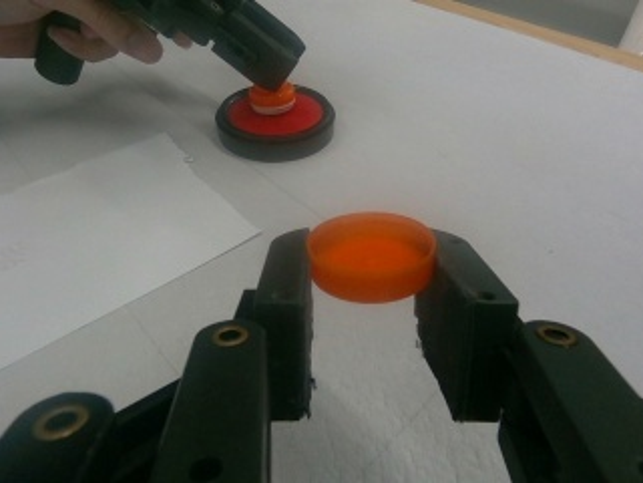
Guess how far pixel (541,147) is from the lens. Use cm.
Around 25.1 centimetres.
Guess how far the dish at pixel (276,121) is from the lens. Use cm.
Around 24.5 centimetres.
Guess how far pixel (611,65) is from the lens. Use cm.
Around 33.5 centimetres.
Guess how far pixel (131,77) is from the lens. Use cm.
Around 30.9 centimetres.
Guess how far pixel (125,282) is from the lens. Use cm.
Around 17.8 centimetres.
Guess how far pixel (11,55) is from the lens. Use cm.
Around 25.0 centimetres.
